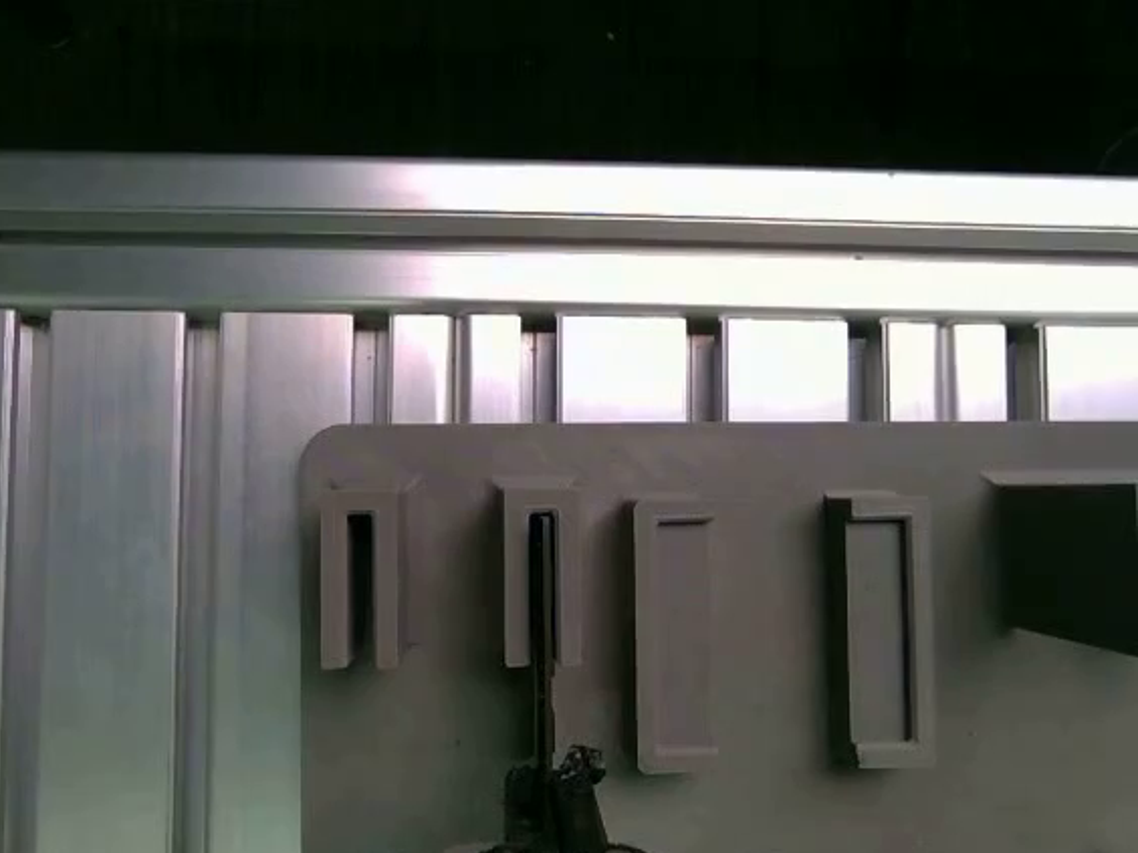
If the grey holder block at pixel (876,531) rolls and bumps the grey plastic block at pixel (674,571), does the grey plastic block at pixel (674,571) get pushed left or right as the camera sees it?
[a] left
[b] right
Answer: a
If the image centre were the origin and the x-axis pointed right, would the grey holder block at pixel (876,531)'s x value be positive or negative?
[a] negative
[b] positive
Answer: b
